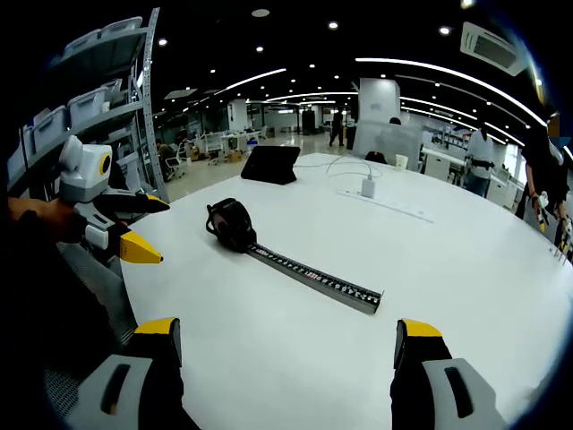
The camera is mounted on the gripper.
The camera sees the spot at <426, 333> at a depth of 72 millimeters.
Of the two, the spot at <204, 271> and the spot at <352, 372>, the farther is the spot at <204, 271>.
The camera's distance to the spot at <411, 184> is greater than its distance to the spot at <195, 330> by 465 millimeters.
The spot at <425, 254> appears at a camera distance of 296 millimeters.
In camera coordinates, the spot at <180, 180> has a depth of 3320 millimeters.
Taking depth into account, the spot at <425, 254> and the spot at <180, 180> are 4036 millimeters apart.
